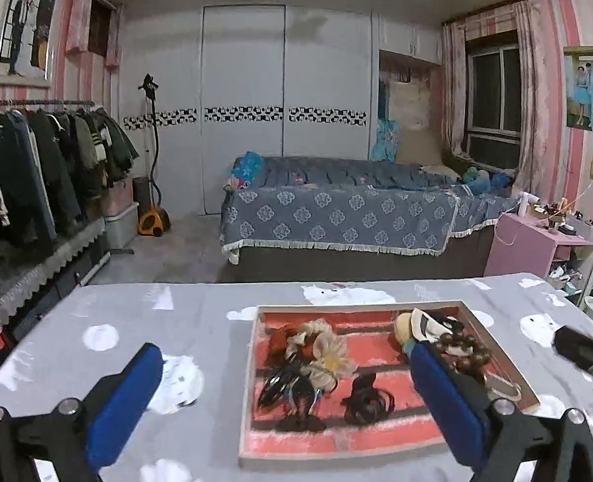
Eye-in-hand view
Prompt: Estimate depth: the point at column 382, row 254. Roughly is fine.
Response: 1.6 m.

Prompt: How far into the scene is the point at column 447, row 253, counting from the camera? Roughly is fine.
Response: 1.7 m.

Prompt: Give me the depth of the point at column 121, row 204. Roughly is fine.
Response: 2.5 m.

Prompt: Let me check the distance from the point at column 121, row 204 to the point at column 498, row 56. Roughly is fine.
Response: 4.2 m.

